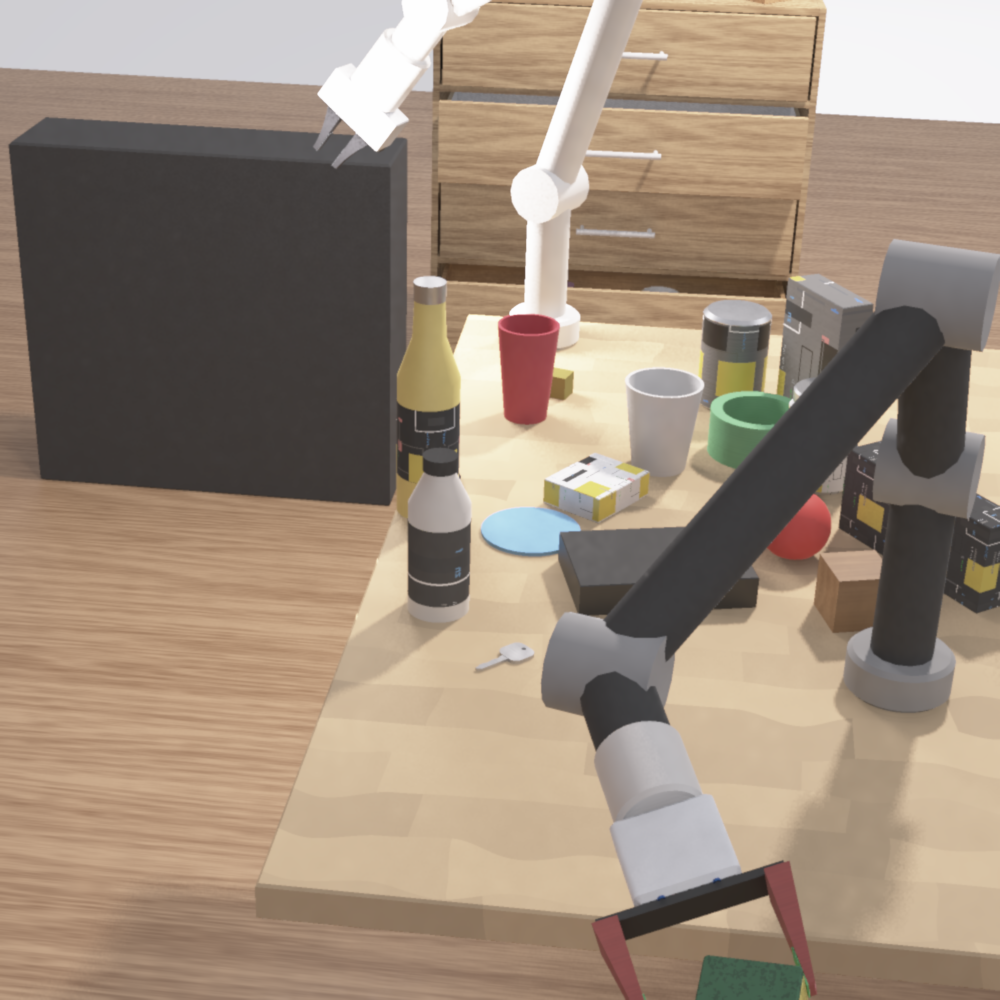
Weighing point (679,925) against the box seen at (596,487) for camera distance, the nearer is point (679,925).
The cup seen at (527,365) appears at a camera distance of 1.86m.
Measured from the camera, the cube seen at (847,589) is 1.50m away.
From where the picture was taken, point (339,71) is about 2.14m away.
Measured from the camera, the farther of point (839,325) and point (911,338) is point (839,325).
